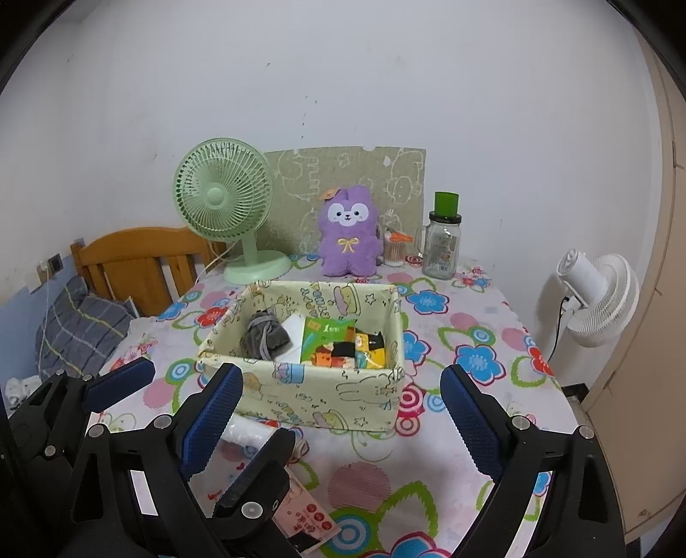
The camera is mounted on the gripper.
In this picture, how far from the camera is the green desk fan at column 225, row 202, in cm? around 44.3cm
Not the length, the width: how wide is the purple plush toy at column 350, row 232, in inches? around 5.1in
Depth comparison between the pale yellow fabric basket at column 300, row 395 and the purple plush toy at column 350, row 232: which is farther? the purple plush toy
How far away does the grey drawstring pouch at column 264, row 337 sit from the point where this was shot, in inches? around 11.3in
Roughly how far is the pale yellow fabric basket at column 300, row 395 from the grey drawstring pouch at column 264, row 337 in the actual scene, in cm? around 8.9cm
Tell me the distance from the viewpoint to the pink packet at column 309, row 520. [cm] around 16.3cm
